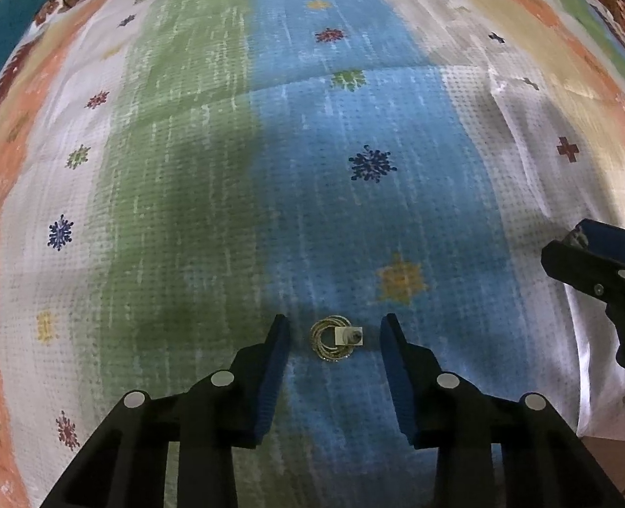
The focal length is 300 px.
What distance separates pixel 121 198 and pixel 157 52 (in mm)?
135

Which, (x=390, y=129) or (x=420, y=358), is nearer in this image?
(x=420, y=358)

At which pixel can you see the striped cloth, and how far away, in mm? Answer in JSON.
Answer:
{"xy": [183, 173], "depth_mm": 145}

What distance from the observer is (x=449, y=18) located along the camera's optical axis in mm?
175

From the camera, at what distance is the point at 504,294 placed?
11.9 centimetres

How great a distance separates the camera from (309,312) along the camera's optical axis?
0.404ft

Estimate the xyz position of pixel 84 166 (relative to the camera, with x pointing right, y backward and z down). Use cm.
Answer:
(-15.1, -15.0, -5.6)

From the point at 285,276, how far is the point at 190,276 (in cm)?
4.4

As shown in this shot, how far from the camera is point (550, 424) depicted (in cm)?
5.1

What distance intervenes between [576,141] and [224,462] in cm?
25.2

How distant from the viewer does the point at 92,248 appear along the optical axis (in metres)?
0.133

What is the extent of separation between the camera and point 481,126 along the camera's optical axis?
142 millimetres

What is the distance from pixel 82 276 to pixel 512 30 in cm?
38.5

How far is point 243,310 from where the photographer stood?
12.3 cm

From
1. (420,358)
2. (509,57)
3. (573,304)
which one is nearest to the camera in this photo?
(420,358)

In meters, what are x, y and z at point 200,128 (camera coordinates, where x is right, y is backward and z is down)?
(-0.065, -0.152, -0.071)

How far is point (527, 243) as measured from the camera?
12.3cm
